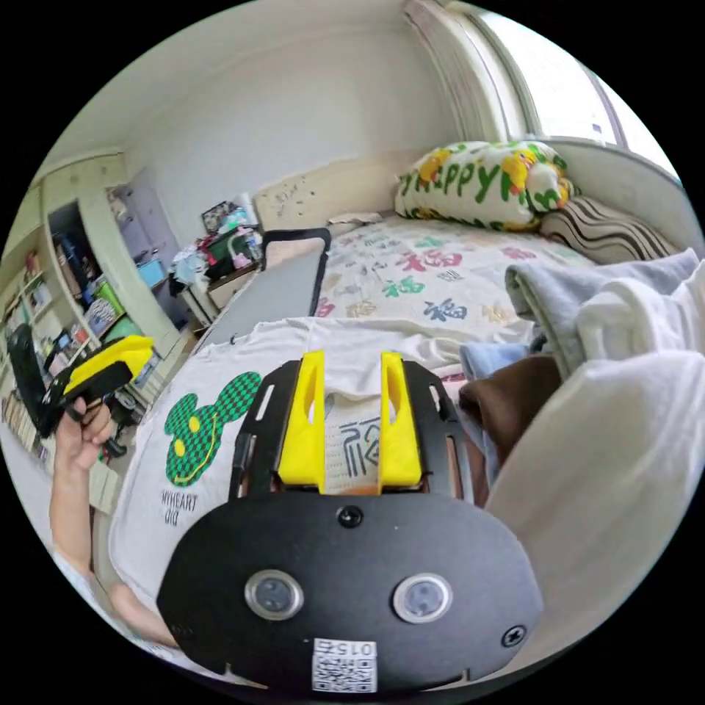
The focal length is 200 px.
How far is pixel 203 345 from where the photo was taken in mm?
683

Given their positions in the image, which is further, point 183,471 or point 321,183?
point 321,183

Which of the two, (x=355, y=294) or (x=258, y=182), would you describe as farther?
(x=258, y=182)

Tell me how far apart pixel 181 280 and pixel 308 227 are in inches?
52.94

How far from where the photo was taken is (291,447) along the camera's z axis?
6.7 cm

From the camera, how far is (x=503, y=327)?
13.15 inches

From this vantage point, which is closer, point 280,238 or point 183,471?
point 183,471

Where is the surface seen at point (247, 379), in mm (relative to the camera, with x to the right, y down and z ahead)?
(-234, 51, 422)

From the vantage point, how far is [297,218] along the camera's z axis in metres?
1.743

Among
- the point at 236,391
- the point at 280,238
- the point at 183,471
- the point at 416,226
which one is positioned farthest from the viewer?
the point at 280,238

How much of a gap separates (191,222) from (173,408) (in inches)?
100.23

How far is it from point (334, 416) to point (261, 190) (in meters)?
2.363

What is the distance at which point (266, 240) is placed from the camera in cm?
131.9

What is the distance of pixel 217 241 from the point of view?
1535 millimetres

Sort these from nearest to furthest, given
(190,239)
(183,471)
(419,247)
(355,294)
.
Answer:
(183,471)
(355,294)
(419,247)
(190,239)

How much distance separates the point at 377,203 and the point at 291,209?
0.854m

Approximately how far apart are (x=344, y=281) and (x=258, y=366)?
1.414 feet

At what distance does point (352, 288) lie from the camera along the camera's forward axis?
25.00 inches

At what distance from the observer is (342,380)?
0.364 m

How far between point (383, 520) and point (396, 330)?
1.302 ft

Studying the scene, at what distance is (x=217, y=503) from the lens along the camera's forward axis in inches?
8.88

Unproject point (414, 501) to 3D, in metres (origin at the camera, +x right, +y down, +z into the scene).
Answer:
(0.017, 0.040, 0.047)

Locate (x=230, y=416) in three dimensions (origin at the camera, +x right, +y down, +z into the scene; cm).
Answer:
(-23.9, 11.6, 35.3)
